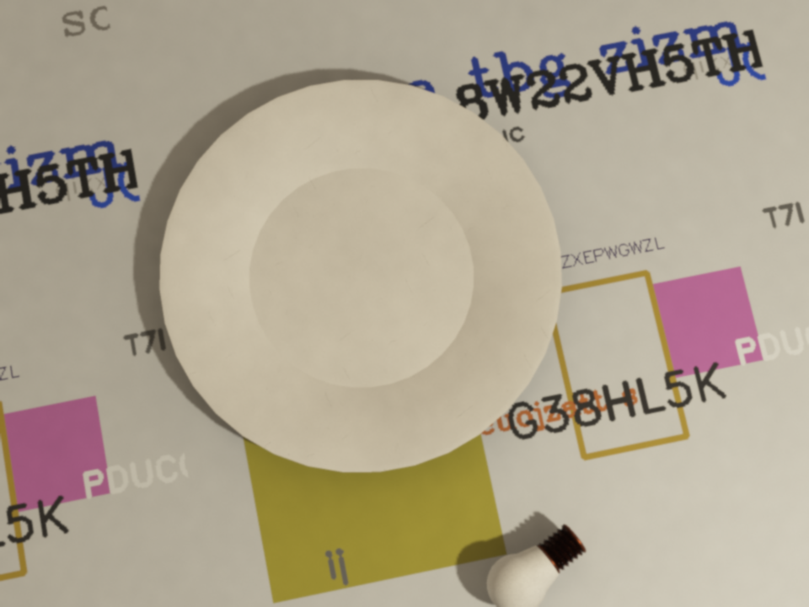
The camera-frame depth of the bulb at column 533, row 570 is 63.2 centimetres.
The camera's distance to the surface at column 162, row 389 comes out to 67.1 centimetres.
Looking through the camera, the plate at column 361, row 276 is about 67.9 centimetres away.
